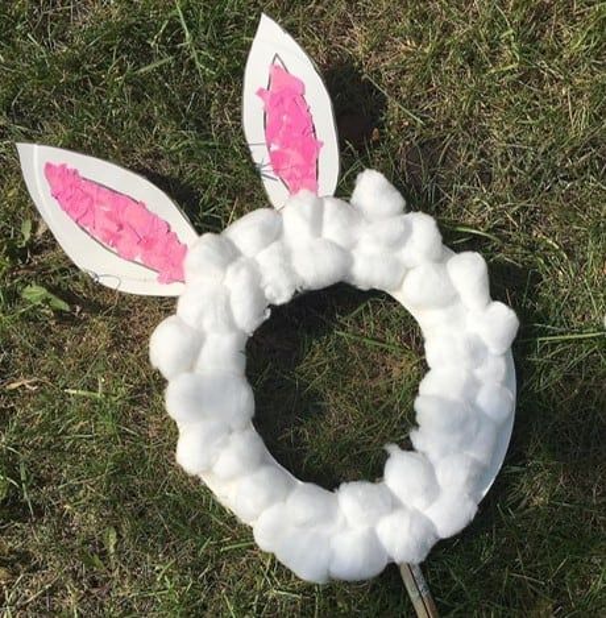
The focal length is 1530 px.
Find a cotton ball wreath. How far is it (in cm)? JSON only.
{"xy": [439, 406], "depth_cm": 97.0}
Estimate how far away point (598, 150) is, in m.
1.073
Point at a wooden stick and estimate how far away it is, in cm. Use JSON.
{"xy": [418, 590], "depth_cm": 100.7}
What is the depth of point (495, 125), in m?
1.073
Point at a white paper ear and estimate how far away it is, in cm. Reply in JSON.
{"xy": [287, 117], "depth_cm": 101.9}
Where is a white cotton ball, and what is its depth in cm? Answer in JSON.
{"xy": [210, 398], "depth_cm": 96.7}
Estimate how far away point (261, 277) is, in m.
0.972
